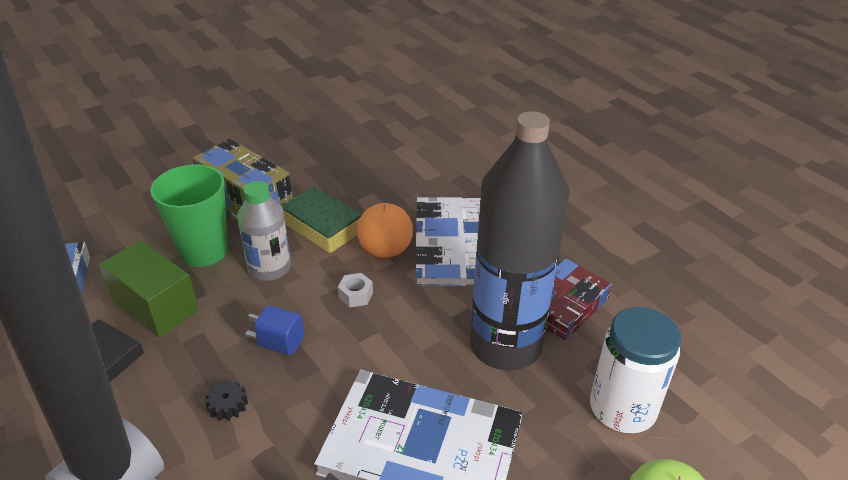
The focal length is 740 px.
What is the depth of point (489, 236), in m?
0.754
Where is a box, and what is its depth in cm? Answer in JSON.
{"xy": [574, 298], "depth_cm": 91.5}
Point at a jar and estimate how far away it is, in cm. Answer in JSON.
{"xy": [635, 369], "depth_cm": 73.1}
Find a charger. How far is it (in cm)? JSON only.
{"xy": [277, 330], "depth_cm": 85.3}
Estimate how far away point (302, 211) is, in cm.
103.2
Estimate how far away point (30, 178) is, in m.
0.403
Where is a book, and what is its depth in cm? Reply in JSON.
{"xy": [417, 434], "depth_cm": 77.5}
